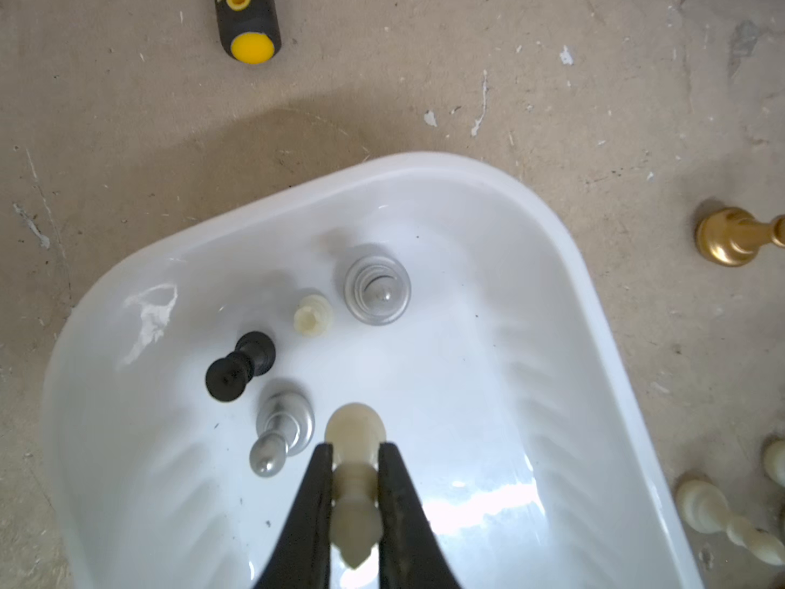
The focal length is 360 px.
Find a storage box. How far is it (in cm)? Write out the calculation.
Position in the image: (545, 255)
Edge pixels: (47, 370), (625, 370)
Size in the image = 625 - 47 = 578 px
Physical size ≈ 16.4 cm
Depth = focal length · physical size / size in the image = 360 · 16.4 / 578 = 10.2 cm
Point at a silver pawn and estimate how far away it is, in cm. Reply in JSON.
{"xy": [282, 434], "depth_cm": 13.7}
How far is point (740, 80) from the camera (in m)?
0.173
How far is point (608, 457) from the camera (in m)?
0.114
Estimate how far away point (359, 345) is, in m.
0.165
